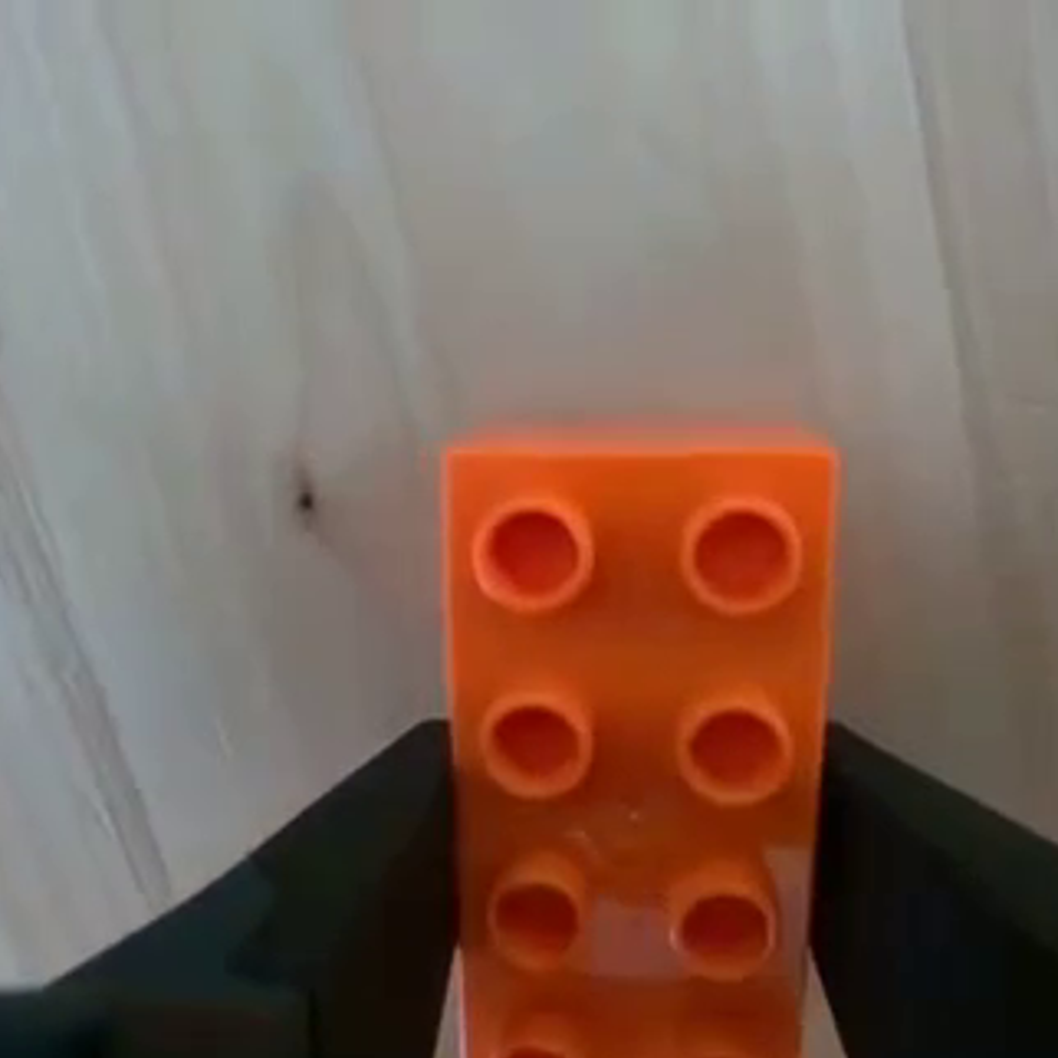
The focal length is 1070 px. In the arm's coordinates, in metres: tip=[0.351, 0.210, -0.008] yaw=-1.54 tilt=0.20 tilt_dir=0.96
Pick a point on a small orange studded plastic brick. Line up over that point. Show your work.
Small orange studded plastic brick: pixel (639, 547)
Spot straight below the gripper: (632, 763)
Error right in the image: about 0.002 m
Error up in the image: about 0.027 m
Image right, in the arm's axes = (cos(yaw), sin(yaw)) = (cos(-1.54), sin(-1.54)) = (0.031, -1.000)
Image up, in the arm's axes = (-sin(yaw), cos(yaw)) = (1.000, 0.031)
Move = error right * image right + error up * image up = 0.002 * (0.031, -1.000) + 0.027 * (1.000, 0.031) = (0.027, -0.001) m
Target = tip + move = (0.351, 0.210) + (0.027, -0.001) = (0.378, 0.209) m
Length of the move = sqrt(0.027^2 + (-0.001)^2) = 0.027 m
Lined up to begin with (within 0.02 m)? 0.027 >= 0.02, so no
